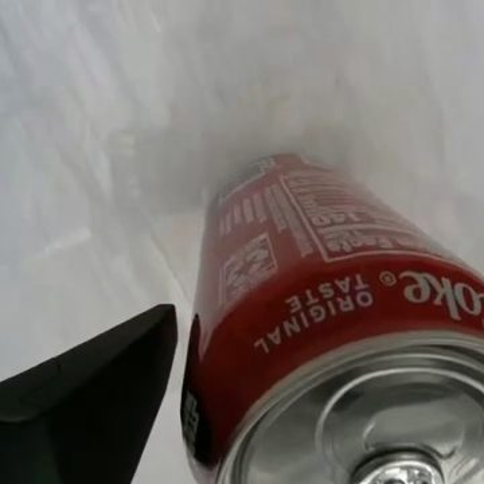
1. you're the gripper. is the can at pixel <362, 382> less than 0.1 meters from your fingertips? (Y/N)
Y
